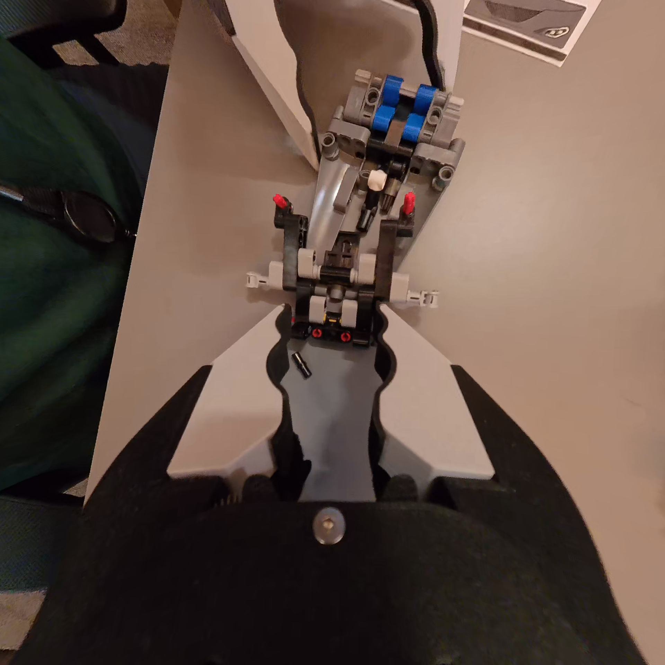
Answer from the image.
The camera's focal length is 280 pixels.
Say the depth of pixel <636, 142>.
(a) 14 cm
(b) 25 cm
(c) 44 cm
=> a
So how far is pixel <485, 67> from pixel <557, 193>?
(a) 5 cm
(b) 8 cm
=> b
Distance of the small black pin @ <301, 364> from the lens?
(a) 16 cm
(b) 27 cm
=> a
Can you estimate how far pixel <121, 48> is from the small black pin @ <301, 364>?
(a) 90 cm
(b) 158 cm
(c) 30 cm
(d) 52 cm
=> b
